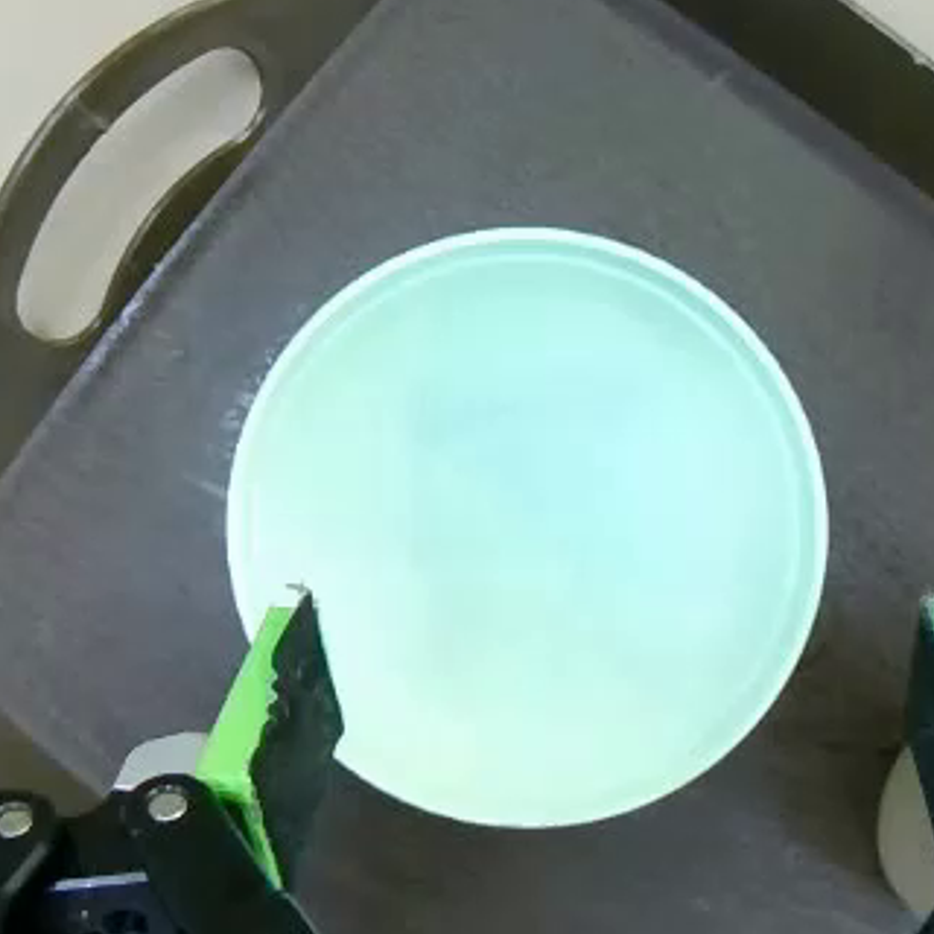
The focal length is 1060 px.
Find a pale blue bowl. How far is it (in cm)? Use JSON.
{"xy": [529, 462], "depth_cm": 20.4}
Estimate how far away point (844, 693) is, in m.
0.248
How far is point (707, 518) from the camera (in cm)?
20.1
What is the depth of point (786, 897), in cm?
23.6
